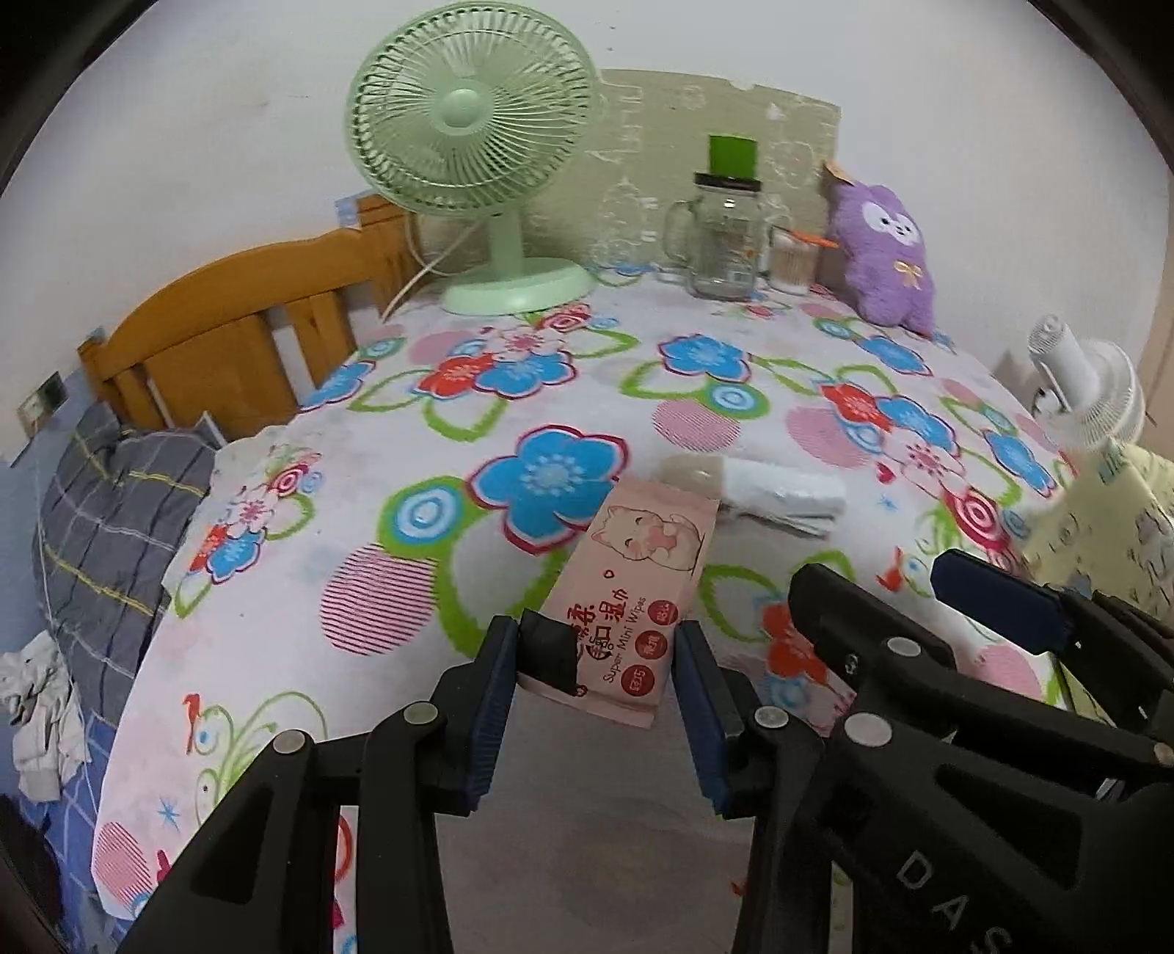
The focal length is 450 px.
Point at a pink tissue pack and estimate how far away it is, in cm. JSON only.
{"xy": [629, 577], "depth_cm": 13.2}
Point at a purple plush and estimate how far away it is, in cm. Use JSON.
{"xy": [886, 273], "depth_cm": 38.9}
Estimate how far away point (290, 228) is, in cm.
45.4
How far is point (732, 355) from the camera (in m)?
0.330
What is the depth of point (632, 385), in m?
0.298
